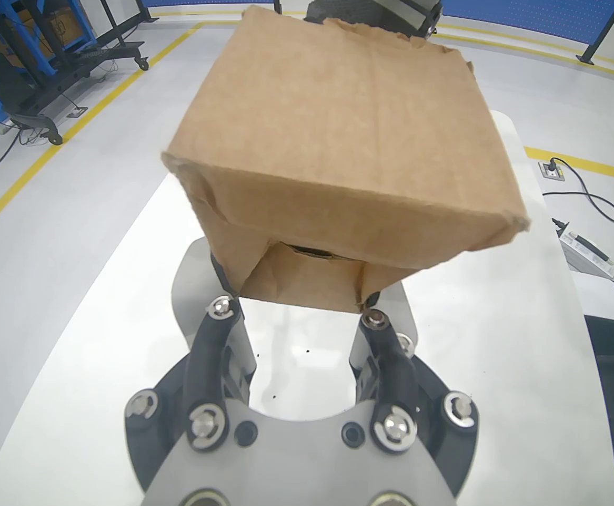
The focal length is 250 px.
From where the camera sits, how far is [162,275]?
0.978 feet

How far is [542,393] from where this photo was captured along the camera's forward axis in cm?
24.3

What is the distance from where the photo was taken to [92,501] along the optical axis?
0.18 metres

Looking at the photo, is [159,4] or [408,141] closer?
[408,141]

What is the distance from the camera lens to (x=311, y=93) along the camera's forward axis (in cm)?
6.7

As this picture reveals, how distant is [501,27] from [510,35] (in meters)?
0.12

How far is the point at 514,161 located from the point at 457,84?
1.632 feet

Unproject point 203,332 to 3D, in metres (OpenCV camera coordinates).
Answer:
(-0.033, 0.025, 0.079)

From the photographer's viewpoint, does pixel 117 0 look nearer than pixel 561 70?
No

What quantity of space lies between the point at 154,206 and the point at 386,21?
34.7cm

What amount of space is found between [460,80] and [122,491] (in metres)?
0.34

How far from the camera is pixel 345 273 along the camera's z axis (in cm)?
9.9

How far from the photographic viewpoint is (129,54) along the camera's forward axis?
71.59 inches

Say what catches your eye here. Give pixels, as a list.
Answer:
- black cable (582, 185)

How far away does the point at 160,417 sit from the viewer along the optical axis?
2.53 inches

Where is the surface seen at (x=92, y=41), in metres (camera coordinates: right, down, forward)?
(-1.892, -1.878, 2.007)

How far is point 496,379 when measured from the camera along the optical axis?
250 millimetres

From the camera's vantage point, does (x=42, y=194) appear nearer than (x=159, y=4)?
Yes
